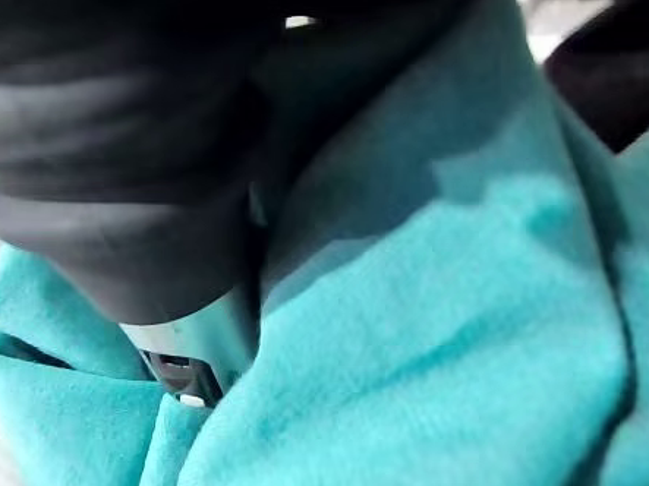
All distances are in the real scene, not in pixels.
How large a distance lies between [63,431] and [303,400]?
57 millimetres

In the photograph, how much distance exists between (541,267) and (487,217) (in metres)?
0.010

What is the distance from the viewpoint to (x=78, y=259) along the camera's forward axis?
0.205ft

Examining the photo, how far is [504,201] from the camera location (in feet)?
0.224

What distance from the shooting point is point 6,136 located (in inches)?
2.00

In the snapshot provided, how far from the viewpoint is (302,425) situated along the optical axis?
7.0cm

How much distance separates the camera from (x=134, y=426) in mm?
91

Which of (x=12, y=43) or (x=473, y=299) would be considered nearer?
(x=12, y=43)

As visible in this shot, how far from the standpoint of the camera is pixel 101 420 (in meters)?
0.090

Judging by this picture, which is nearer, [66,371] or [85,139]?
[85,139]

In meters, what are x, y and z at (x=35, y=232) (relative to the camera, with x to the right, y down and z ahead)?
(-0.041, -0.002, 0.060)

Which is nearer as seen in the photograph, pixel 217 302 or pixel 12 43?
pixel 12 43

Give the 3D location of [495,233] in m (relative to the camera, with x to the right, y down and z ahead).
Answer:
(0.025, -0.001, 0.068)

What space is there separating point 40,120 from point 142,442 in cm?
7.1

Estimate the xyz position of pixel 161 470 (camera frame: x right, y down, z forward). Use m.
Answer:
(-0.033, 0.046, 0.086)

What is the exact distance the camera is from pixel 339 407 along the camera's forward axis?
0.070 meters

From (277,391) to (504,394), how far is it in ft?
0.110

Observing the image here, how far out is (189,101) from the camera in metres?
0.054

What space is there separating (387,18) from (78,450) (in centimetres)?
10.2

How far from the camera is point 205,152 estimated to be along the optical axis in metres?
0.059
